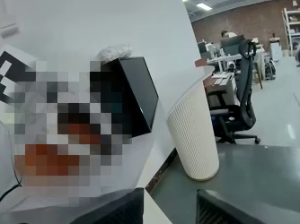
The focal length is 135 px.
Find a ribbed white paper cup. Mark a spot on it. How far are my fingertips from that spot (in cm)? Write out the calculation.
Where the fingertips would meet: pixel (161, 187), depth: about 10.7 cm
Ribbed white paper cup: pixel (195, 126), depth: about 76.7 cm
Forward = object depth - fingertip depth = 76.7 - 10.7 = 66.0 cm
Right of the fingertips: about 15.6 cm
Down from the fingertips: about -3.8 cm
Total distance = sqrt(forward^2 + right^2 + down^2) = sqrt(66.0^2 + 15.6^2 + (-3.8)^2) = 67.9 cm
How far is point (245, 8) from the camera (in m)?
3.570
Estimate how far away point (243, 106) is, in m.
1.093
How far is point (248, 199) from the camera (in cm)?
74.2
